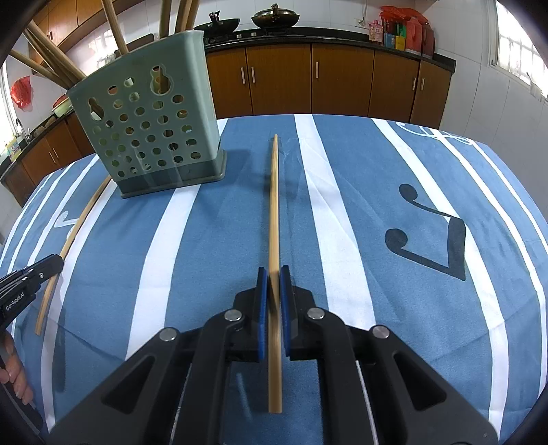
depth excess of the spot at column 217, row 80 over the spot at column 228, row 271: 0.88 meters
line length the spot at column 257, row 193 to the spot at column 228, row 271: 0.08 meters
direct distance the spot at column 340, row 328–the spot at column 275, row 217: 0.11 meters
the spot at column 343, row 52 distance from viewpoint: 0.90 meters
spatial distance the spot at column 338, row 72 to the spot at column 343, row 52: 0.14 meters
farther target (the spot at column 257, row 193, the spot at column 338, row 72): The spot at column 338, row 72
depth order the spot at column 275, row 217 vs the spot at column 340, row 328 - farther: The spot at column 275, row 217
